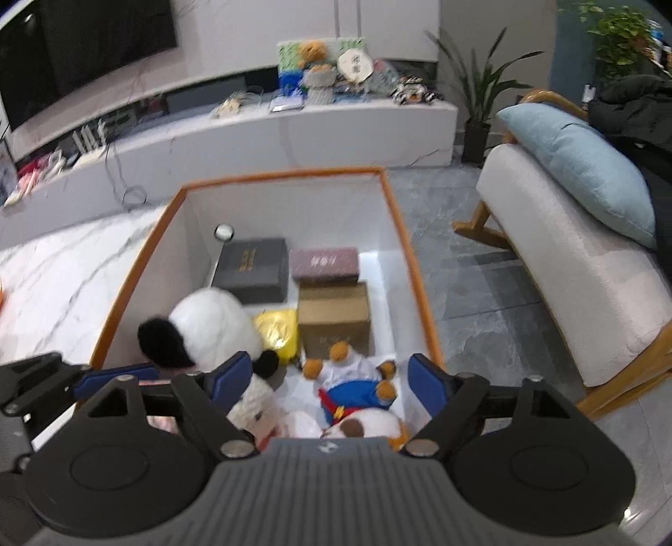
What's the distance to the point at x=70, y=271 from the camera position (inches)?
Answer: 15.9 in
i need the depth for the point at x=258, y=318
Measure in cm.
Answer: 29.5 cm
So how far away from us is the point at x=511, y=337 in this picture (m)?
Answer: 0.732 m
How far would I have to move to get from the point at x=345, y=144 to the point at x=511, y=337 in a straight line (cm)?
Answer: 100.2 cm
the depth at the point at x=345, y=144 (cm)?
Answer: 126.2 cm
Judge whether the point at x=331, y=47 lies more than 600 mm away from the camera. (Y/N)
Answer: Y
